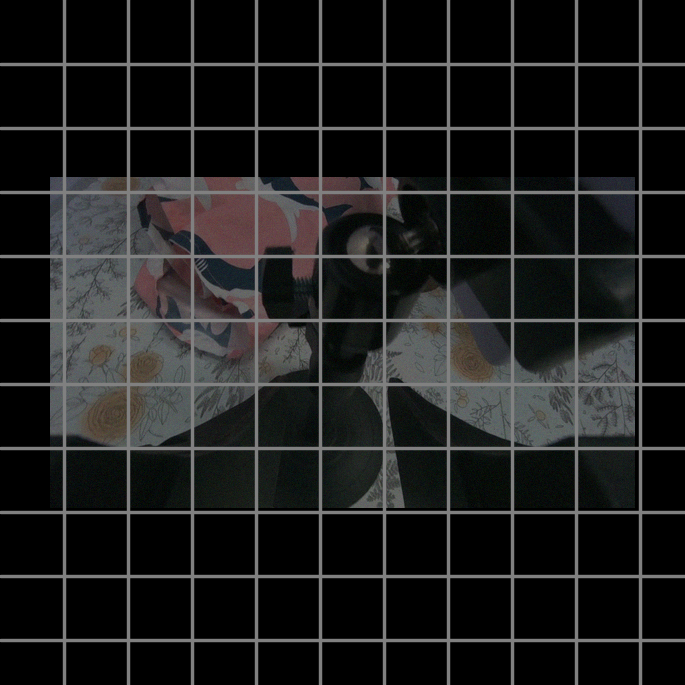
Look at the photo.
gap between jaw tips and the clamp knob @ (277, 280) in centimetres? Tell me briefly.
It measures 7.5 centimetres.

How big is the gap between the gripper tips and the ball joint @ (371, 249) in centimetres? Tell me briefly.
Roughly 8.6 centimetres.

